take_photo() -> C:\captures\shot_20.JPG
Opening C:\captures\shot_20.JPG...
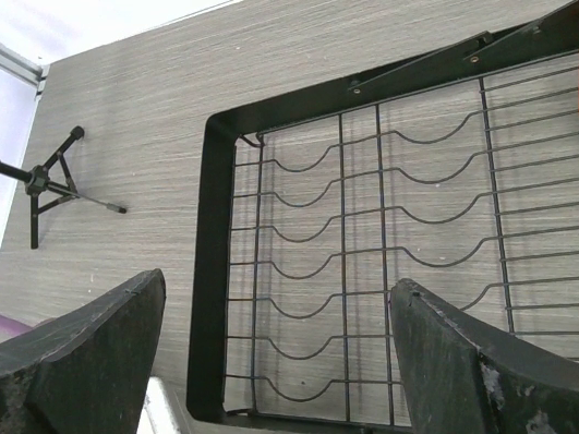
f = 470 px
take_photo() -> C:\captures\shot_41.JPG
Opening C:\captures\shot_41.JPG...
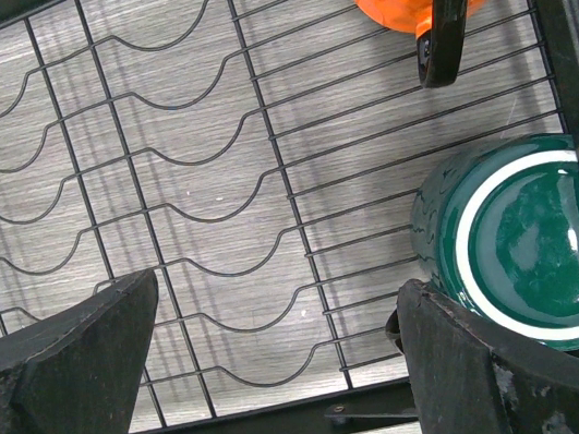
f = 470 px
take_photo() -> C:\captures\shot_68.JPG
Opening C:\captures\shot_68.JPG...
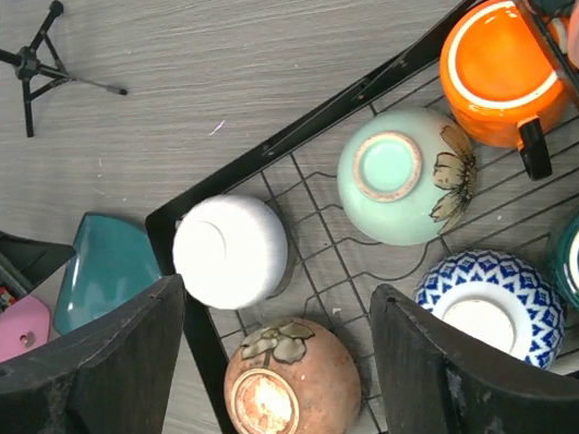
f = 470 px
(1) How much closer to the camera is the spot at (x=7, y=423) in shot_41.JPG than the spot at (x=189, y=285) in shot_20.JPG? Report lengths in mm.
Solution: 447
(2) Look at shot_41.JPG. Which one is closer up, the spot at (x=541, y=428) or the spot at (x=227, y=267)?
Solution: spot at (x=541, y=428)
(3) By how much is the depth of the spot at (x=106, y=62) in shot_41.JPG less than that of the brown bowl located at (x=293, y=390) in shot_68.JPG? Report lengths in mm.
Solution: 92
